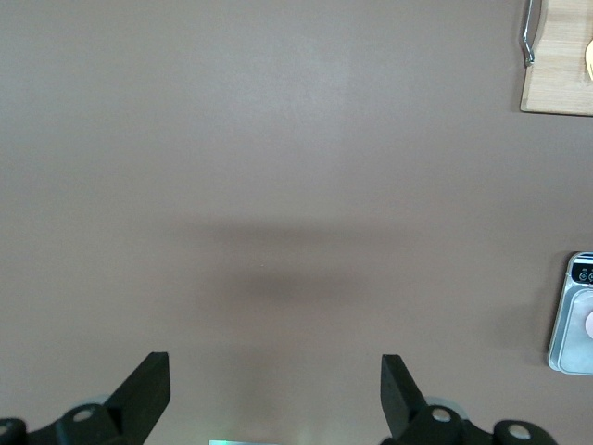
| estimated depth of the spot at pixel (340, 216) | 0.554 m |
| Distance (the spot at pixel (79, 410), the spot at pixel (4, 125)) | 0.604 m |
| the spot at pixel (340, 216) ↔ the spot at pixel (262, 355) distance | 0.270 m |
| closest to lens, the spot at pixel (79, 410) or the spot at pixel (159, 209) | The spot at pixel (79, 410) |
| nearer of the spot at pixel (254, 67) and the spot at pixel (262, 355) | The spot at pixel (254, 67) |
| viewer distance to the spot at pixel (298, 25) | 0.497 m |
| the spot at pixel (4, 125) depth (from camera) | 0.531 m |
